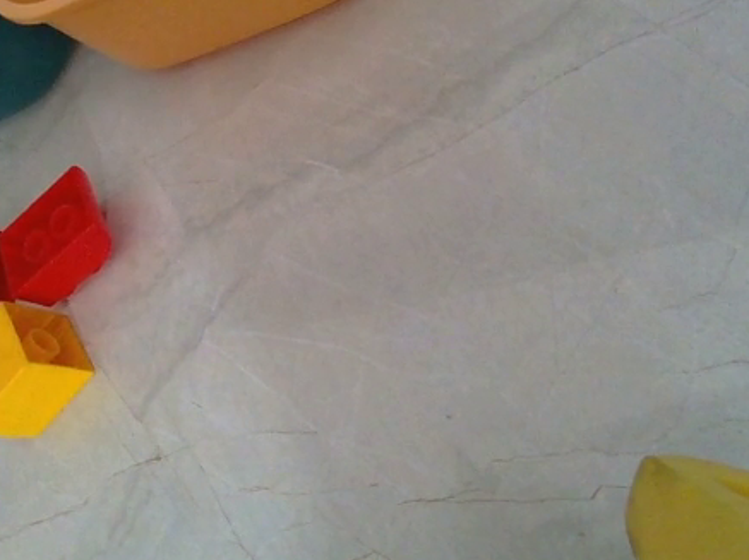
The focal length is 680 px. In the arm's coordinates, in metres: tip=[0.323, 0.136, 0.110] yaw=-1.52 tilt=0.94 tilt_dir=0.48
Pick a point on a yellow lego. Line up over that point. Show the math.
Yellow lego: pixel (21, 367)
Going straight down, the gripper lands at: (486, 495)
Error right in the image ≈ -0.146 m
Error up in the image ≈ 0.043 m
Image right, in the arm's axes = (cos(yaw), sin(yaw)) = (cos(-1.52), sin(-1.52)) = (0.051, -0.999)
Image up, in the arm's axes = (-sin(yaw), cos(yaw)) = (0.999, 0.051)
Move = error right · image right + error up · image up = -0.146 · (0.051, -0.999) + 0.043 · (0.999, 0.051) = (0.036, 0.148) m
Goal = tip + move = (0.323, 0.136) + (0.036, 0.148) = (0.359, 0.284) m
Length of the move = √(0.036² + 0.148²) = 0.152 m
Lined up before the move (within 0.02 m)? 0.152 ≥ 0.02, so no
